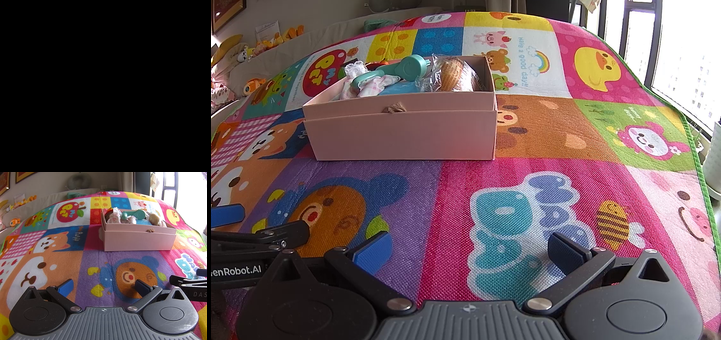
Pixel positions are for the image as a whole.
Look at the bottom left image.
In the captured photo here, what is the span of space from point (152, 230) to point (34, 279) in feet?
0.88

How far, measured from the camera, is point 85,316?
53 mm

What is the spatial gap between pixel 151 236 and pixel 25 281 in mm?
294

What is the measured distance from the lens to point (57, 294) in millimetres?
75

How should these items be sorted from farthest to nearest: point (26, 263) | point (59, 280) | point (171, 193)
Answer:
point (171, 193)
point (26, 263)
point (59, 280)

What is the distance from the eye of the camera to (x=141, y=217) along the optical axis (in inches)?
9.55

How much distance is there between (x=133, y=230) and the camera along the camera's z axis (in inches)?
7.81

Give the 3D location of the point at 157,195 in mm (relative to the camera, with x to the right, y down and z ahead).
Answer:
(1842, -2134, 2480)

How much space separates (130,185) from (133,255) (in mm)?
797

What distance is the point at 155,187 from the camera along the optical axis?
105.0 centimetres

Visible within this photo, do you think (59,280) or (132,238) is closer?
(59,280)

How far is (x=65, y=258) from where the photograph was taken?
0.670ft

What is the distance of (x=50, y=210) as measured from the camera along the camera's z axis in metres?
0.41

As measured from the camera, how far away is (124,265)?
0.19 m

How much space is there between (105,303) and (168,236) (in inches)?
8.61

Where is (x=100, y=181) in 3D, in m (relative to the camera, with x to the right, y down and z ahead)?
(-0.048, -0.991, 0.987)

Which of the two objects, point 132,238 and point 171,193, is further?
point 171,193
